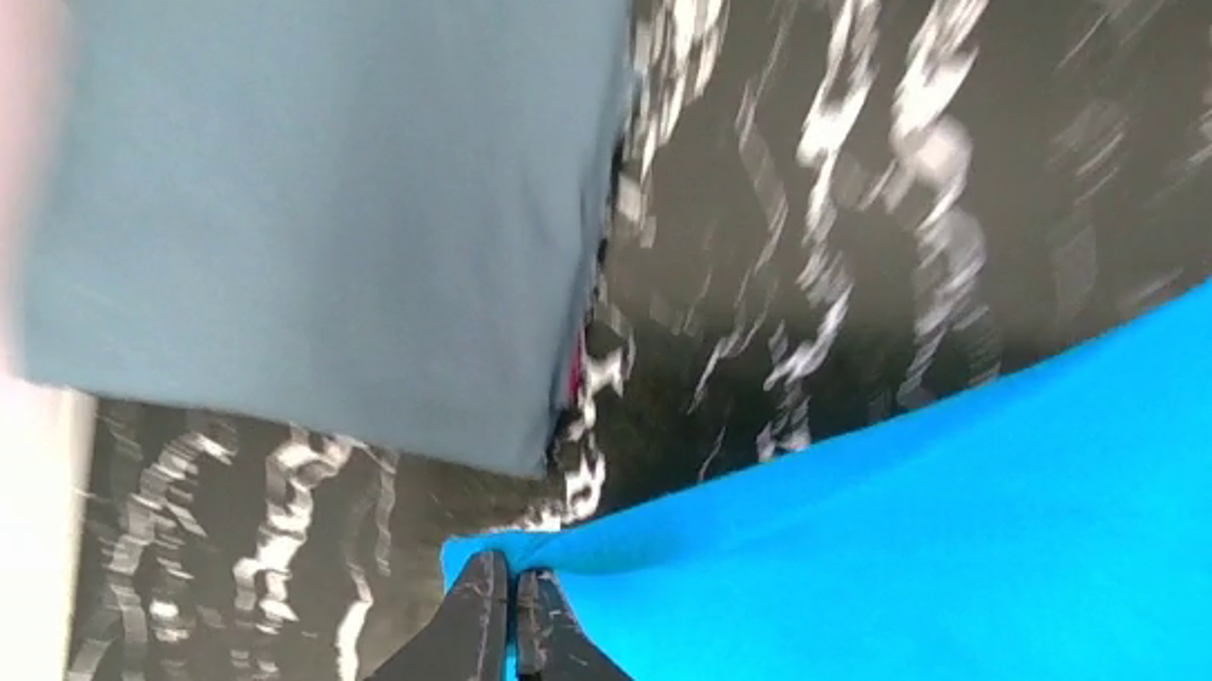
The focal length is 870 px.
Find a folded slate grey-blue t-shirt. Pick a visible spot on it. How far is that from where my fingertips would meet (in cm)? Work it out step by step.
Where the fingertips would meet: pixel (516, 583), depth ≈ 14.9 cm
Folded slate grey-blue t-shirt: pixel (322, 195), depth ≈ 35.8 cm
Forward = object depth - fingertip depth = 35.8 - 14.9 = 20.9 cm
Right of the fingertips ≈ -8.3 cm
Down from the fingertips ≈ -13.3 cm
Straight-line distance = sqrt(forward^2 + right^2 + down^2) = sqrt(20.9^2 + (-8.3)^2 + (-13.3)^2) = 26.1 cm
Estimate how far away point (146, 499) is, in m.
0.418
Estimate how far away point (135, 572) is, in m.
0.417
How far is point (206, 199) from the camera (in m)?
0.365
